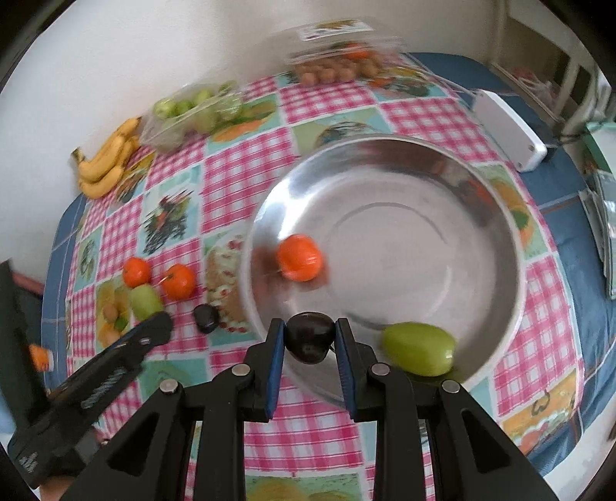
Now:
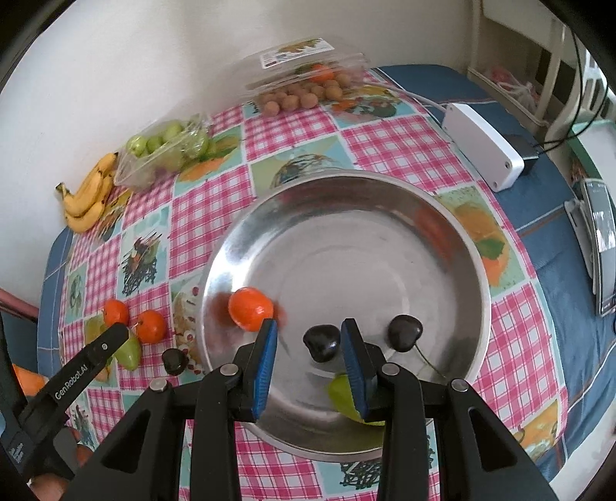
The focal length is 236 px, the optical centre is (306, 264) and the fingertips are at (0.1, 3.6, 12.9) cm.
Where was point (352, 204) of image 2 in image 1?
[396, 166]
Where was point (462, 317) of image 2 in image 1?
[500, 275]
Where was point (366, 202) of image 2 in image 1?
[409, 165]
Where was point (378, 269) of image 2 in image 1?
[422, 227]
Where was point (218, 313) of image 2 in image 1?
[265, 261]
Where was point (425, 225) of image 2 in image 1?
[465, 191]
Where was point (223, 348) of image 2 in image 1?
[267, 298]
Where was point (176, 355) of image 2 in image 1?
[208, 312]
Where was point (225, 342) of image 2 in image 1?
[269, 292]
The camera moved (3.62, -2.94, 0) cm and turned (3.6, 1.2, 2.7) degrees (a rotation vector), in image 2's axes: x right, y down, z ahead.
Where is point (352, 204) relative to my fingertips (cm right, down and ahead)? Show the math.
Same point in image 1: (396, 166)
Lens distortion: too large to triangulate
Depth ~ 20.7 cm
Right of the camera ~ 4.1 cm
Down from the camera ~ -5.5 cm
Offset = (right, down, depth) - fingertips = (4.1, -5.5, 20.7) - (0.1, 3.6, 12.9) = (4.0, -9.1, 7.8) cm
Would closing now pinch that exact spot? no
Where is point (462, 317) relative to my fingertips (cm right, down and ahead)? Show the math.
Same point in image 1: (500, 275)
Lens distortion: too large to triangulate
Depth ~ 14.7 cm
Right of the camera ~ 11.8 cm
Down from the camera ~ 4.0 cm
Offset = (right, down, depth) - fingertips = (11.8, 4.0, 14.7) - (0.1, 3.6, 12.9) = (11.7, 0.4, 1.8) cm
Would closing now pinch that exact spot? no
